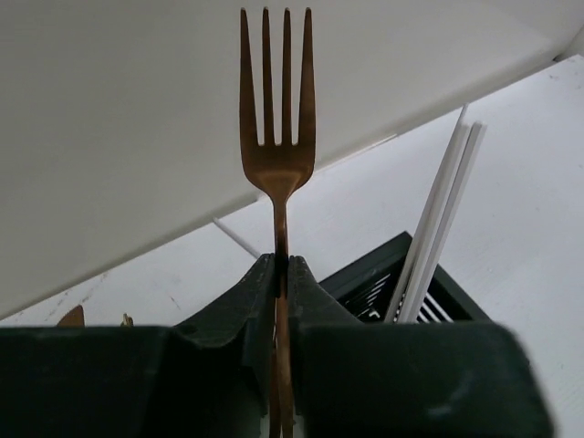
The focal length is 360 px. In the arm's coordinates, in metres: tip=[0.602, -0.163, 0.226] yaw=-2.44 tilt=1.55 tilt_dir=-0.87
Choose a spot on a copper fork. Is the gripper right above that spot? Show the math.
Copper fork: at (278, 164)
Where the gripper would land: (280, 262)
Offset right in the image ~ -0.001 m
Offset up in the image ~ 0.017 m
Image right, in the arm's axes = (cos(yaw), sin(yaw)) = (cos(-2.44), sin(-2.44)) = (-0.764, -0.645)
Image up, in the arm's axes = (-sin(yaw), cos(yaw)) = (0.645, -0.764)
Move = offset right * image right + offset up * image up = -0.001 * (-0.764, -0.645) + 0.017 * (0.645, -0.764) = (0.012, -0.012) m
Goal = tip + move = (0.602, -0.163) + (0.012, -0.012) = (0.614, -0.175) m
Distance to move = sqrt(0.012**2 + (-0.012)**2) = 0.017 m
Lined up (within 0.02 m)? 0.017 < 0.02, so yes
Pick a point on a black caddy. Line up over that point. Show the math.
Black caddy: at (365, 274)
Where the gripper would land: (280, 262)
Offset right in the image ~ 0.054 m
Offset up in the image ~ 0.037 m (measured in the arm's xy plane; from this camera angle, the point appears below the landing spot)
Image right, in the arm's axes = (cos(yaw), sin(yaw)) = (cos(-2.44), sin(-2.44)) = (-0.764, -0.645)
Image up, in the arm's axes = (-sin(yaw), cos(yaw)) = (0.645, -0.764)
Move = offset right * image right + offset up * image up = 0.054 * (-0.764, -0.645) + 0.037 * (0.645, -0.764) = (-0.017, -0.063) m
Goal = tip + move = (0.602, -0.163) + (-0.017, -0.063) = (0.585, -0.226) m
Distance to move = sqrt((-0.017)**2 + (-0.063)**2) = 0.065 m
Already lined up (within 0.02 m)? 0.065 >= 0.02, so no
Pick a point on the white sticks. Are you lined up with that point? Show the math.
White sticks: at (438, 210)
Where the gripper would land: (280, 262)
Offset right in the image ~ 0.094 m
Offset up in the image ~ 0.059 m
Image right, in the arm's axes = (cos(yaw), sin(yaw)) = (cos(-2.44), sin(-2.44)) = (-0.764, -0.645)
Image up, in the arm's axes = (-sin(yaw), cos(yaw)) = (0.645, -0.764)
Move = offset right * image right + offset up * image up = 0.094 * (-0.764, -0.645) + 0.059 * (0.645, -0.764) = (-0.034, -0.106) m
Goal = tip + move = (0.602, -0.163) + (-0.034, -0.106) = (0.568, -0.269) m
Distance to move = sqrt((-0.034)**2 + (-0.106)**2) = 0.111 m
Lined up (within 0.02 m)? 0.111 >= 0.02, so no
